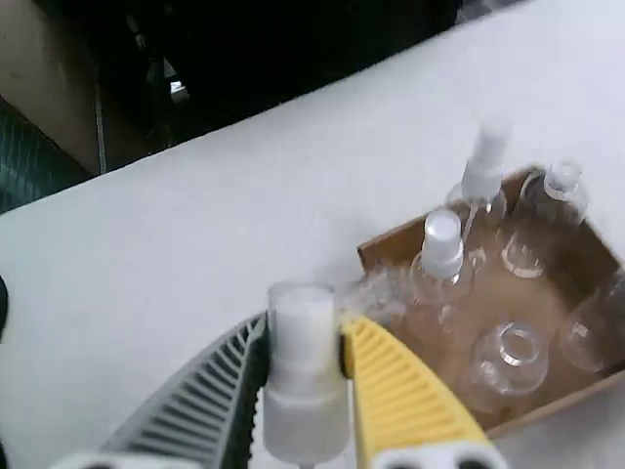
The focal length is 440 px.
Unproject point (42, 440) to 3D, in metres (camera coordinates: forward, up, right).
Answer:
(0.363, -0.168, -0.224)

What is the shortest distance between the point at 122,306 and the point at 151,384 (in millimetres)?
81

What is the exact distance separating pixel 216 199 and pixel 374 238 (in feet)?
0.61

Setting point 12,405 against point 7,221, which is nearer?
point 12,405

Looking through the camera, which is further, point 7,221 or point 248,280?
point 7,221

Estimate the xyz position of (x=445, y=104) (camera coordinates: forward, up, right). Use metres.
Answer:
(0.419, 0.126, 0.126)

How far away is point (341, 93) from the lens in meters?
0.46

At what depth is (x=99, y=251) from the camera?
43.6 cm

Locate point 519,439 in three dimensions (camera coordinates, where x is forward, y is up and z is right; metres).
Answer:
(0.293, -0.134, 0.136)

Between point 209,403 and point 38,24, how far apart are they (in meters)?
1.36

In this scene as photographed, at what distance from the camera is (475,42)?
0.44 meters

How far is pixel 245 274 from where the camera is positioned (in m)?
0.39

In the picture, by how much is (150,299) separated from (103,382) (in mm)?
78

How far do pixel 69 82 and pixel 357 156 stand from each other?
3.500 feet

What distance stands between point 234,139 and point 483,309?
293 millimetres

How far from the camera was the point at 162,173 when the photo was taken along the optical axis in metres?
0.46

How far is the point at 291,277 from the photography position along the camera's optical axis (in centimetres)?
38.1

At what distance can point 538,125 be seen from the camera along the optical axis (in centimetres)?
38.2

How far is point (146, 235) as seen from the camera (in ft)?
1.42

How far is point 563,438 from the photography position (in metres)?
0.29
